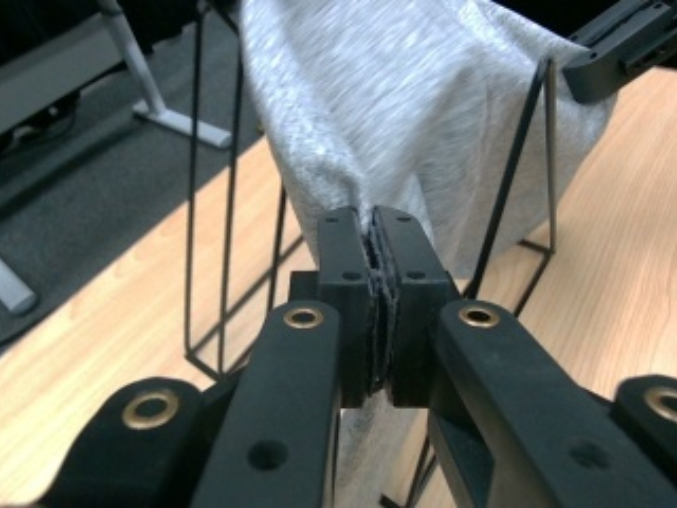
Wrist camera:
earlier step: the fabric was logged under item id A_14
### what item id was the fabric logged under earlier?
the fabric was logged under item id A_14.

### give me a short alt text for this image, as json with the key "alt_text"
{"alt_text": "black robot gripper at a grey cloth hanging on a black wire frame"}

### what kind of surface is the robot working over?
it's working over a light wood-grain tabletop.

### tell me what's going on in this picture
a black robot gripper is closed at a piece of grey fabric draped over a thin black wire frame, with another black gripper near the fabric at the upper right.

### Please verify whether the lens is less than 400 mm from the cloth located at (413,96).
yes

